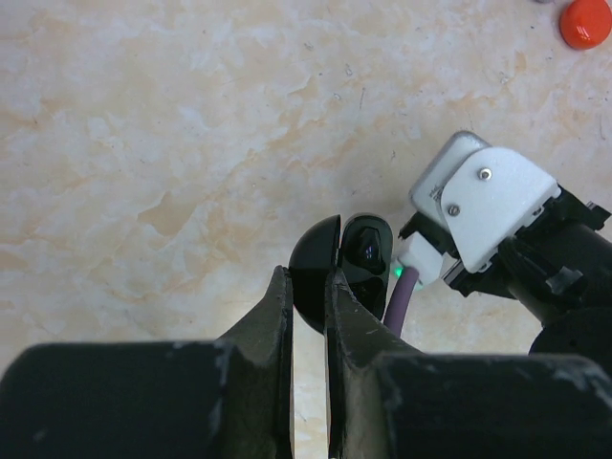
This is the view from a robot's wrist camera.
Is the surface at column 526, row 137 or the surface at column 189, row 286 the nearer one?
the surface at column 189, row 286
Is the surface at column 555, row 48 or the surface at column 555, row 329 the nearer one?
the surface at column 555, row 329
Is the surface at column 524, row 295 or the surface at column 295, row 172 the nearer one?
the surface at column 524, row 295
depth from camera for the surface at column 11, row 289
25.5 centimeters
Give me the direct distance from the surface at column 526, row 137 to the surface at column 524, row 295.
21.5 centimeters
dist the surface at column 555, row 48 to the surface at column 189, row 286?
40.6 centimeters
